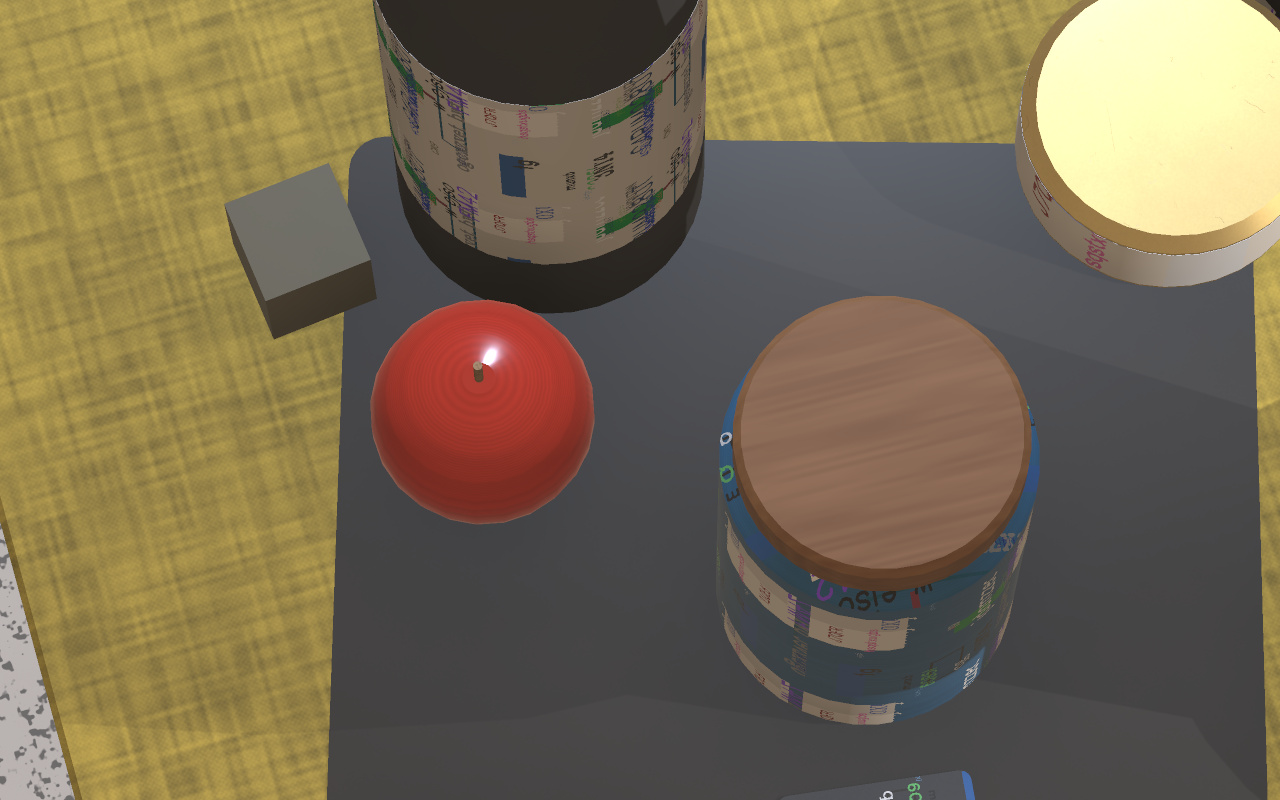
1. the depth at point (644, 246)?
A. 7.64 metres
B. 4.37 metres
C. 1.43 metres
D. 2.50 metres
C.
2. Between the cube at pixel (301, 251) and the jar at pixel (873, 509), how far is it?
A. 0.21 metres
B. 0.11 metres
A.
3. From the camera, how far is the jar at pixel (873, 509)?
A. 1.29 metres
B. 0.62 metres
A.
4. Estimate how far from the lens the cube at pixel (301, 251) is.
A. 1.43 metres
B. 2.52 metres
A.
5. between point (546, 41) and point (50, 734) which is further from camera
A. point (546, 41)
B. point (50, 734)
B.
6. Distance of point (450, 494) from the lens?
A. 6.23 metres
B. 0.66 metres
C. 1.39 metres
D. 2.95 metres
C.
